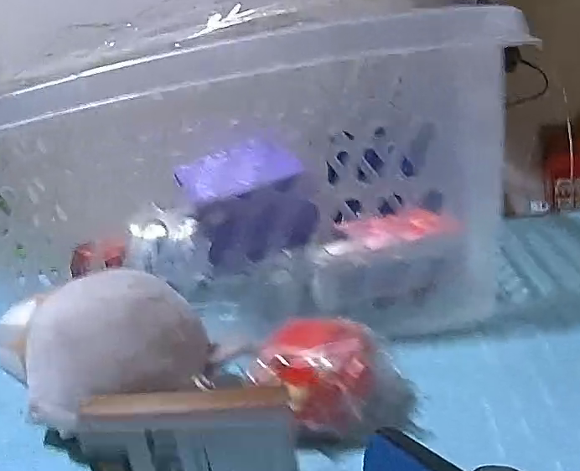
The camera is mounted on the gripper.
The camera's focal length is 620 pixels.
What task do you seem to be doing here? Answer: Probably sorting or tidying items
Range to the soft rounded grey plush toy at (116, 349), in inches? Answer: 7.5
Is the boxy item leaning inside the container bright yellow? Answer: No, the boxy item inside the container is purple.
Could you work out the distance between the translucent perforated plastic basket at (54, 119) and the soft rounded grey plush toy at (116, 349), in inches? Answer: 3.9
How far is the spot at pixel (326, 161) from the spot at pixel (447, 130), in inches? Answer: 1.9
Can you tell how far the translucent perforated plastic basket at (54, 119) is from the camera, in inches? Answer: 9.0
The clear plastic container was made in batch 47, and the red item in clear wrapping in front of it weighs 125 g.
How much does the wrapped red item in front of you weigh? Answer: The wrapped red item weighs 125 g.
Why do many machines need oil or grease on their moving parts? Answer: Oil or grease reduces friction and wear between the moving parts.
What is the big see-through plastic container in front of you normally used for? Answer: Storing and carrying things
